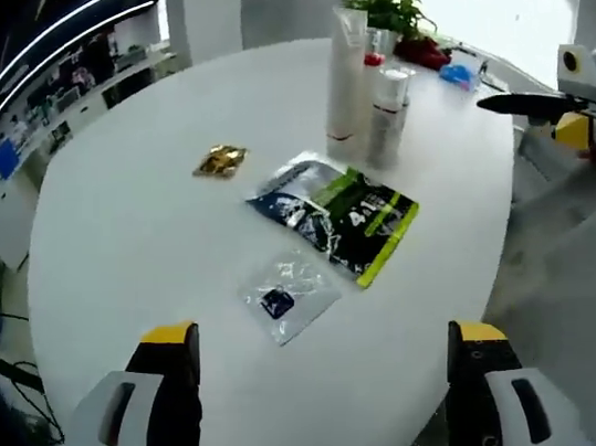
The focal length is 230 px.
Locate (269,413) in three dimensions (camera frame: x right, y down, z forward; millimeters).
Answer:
(-24, 134, 124)

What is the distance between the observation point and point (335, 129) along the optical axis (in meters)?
0.249

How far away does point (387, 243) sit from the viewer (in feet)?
0.667

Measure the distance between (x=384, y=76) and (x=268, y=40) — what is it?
3.295 meters

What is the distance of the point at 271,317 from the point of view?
171 millimetres

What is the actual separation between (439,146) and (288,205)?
0.871ft

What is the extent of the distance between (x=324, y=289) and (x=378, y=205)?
10.5 cm

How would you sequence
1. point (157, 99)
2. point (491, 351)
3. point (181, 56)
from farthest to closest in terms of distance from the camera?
point (181, 56), point (157, 99), point (491, 351)

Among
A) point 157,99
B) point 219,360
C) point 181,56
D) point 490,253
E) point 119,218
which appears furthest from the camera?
point 181,56

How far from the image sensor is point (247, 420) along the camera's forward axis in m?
0.121

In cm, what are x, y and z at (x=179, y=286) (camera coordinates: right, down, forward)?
(-10.9, 5.7, 18.9)

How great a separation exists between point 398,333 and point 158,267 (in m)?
0.226

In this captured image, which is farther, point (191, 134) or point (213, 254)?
point (191, 134)

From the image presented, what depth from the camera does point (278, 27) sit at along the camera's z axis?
7.322 ft

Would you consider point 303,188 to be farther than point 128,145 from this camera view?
No

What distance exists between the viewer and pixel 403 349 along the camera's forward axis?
14.7cm

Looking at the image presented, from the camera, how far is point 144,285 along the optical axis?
0.621ft

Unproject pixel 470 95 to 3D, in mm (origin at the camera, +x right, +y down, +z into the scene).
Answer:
(542, -418, 515)

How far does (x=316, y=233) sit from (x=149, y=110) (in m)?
0.585

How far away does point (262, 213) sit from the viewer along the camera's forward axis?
23.1cm

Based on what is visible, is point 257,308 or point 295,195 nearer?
point 257,308

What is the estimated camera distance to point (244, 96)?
0.444m

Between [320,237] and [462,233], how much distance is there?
0.515 feet
